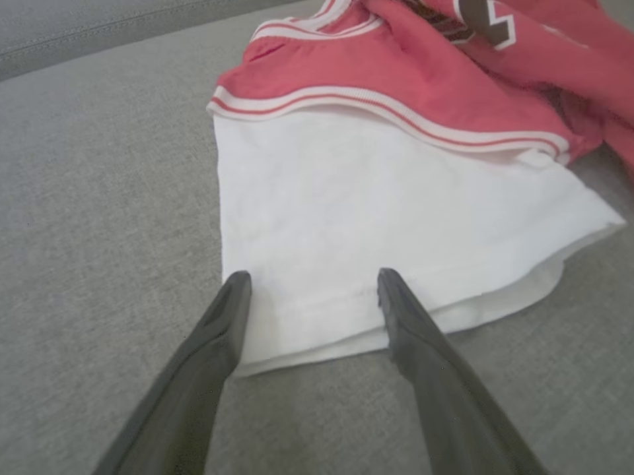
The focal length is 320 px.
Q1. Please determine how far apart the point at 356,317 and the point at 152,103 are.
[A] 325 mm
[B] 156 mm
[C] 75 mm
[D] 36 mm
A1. [B]

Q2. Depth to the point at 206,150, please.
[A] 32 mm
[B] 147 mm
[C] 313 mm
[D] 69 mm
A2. [B]

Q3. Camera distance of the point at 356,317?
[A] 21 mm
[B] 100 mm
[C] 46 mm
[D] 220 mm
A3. [B]

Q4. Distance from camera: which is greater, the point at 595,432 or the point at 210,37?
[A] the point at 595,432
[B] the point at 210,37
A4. [B]

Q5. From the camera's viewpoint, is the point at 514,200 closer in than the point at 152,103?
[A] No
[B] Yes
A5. [B]

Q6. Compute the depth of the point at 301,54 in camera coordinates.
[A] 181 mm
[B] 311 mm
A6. [A]

